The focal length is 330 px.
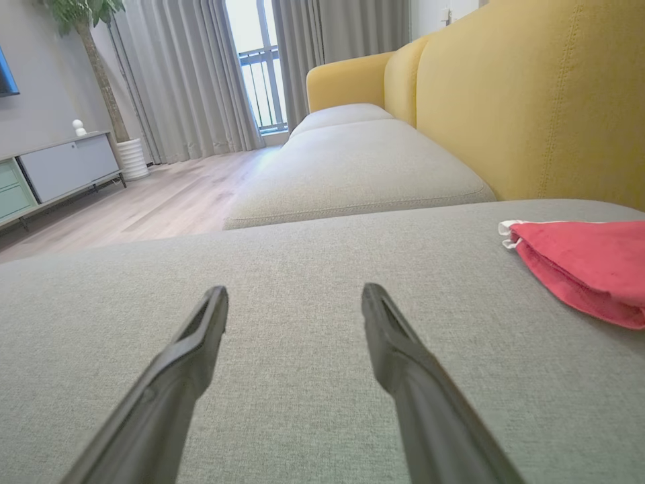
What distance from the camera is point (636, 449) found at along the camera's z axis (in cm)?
16.2

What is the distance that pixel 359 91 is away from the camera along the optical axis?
266.7 centimetres

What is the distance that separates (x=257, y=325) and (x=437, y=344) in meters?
0.136

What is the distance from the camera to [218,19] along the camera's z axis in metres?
3.341

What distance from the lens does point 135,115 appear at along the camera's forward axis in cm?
368.0

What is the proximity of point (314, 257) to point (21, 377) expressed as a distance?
0.286 meters

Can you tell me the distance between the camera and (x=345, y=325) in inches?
10.04

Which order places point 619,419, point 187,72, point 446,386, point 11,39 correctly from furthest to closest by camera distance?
point 187,72 → point 11,39 → point 619,419 → point 446,386

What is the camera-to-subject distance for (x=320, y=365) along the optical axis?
224mm

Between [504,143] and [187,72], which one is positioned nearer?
[504,143]

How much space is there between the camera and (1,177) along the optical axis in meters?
1.785

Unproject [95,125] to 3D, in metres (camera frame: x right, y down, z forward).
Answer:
(-2.192, -1.137, 3.064)

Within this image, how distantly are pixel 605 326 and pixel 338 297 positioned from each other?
0.187 m

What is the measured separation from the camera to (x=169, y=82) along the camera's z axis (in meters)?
3.564

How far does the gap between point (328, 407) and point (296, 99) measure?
12.363 feet

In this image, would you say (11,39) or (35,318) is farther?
(11,39)

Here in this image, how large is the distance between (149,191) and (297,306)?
9.186ft

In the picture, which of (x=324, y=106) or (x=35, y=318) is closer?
(x=35, y=318)

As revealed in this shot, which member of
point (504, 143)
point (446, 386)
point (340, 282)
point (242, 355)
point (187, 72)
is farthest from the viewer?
point (187, 72)

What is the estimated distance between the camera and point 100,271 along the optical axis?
0.400 m

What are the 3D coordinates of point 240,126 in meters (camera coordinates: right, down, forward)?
(-0.917, -1.285, 3.728)

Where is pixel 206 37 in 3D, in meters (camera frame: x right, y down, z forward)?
(-1.183, -2.078, 3.399)

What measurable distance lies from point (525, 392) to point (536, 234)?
0.153 metres
